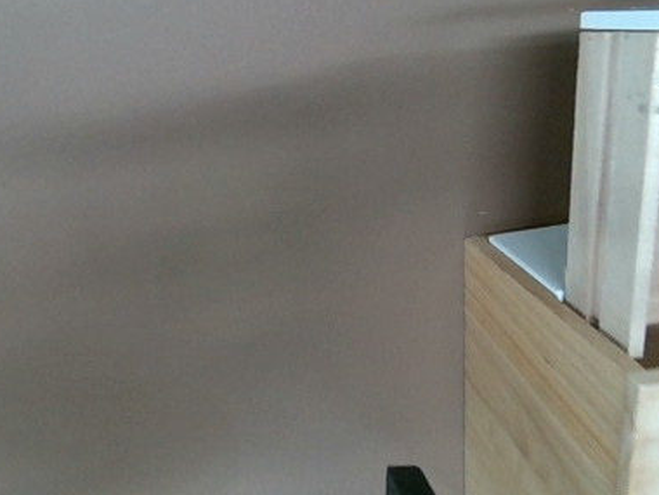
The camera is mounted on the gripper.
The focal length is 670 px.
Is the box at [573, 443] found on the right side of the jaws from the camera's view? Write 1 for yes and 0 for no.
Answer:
1
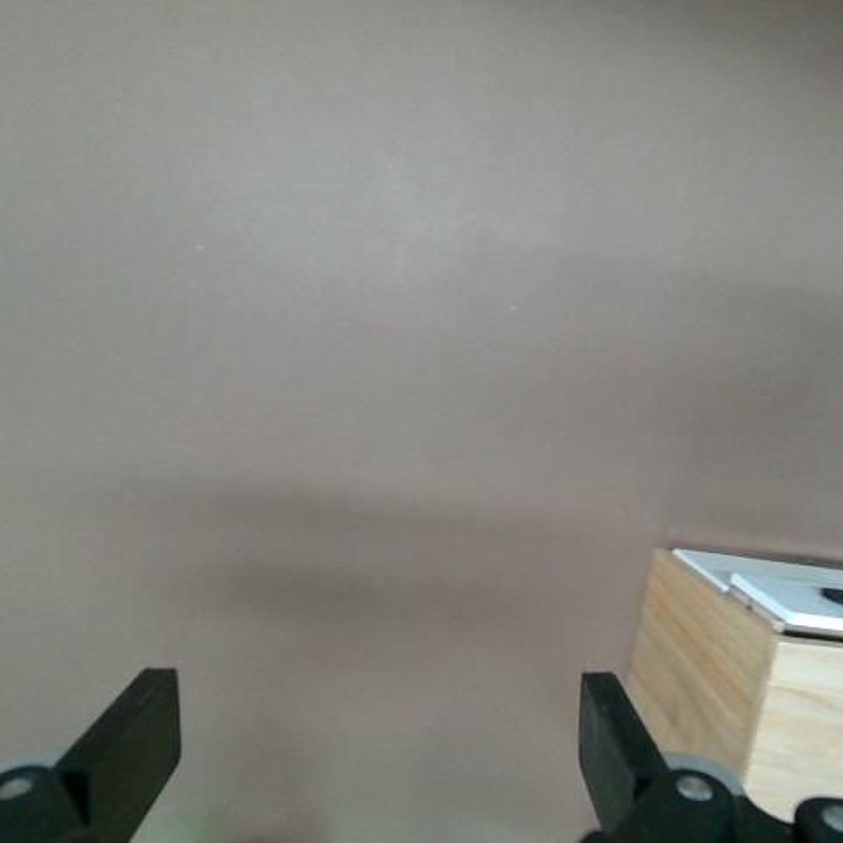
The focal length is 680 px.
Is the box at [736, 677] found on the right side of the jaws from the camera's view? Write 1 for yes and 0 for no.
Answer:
1
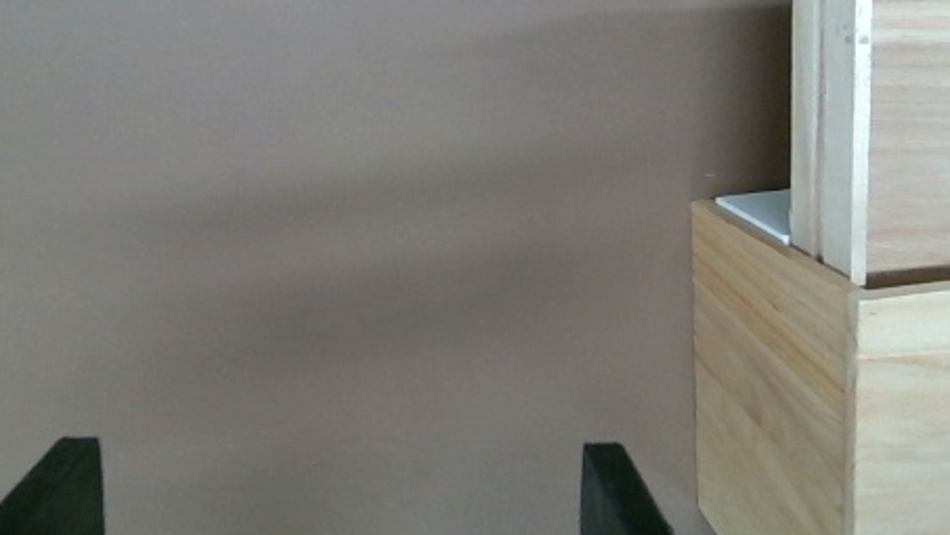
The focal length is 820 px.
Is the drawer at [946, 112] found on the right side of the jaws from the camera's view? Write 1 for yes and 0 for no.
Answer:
1
